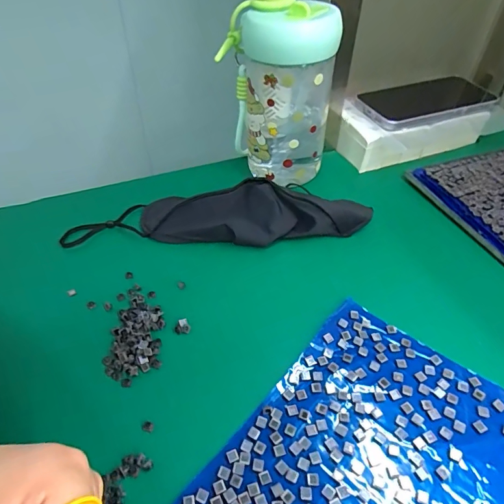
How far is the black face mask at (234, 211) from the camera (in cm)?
36.4
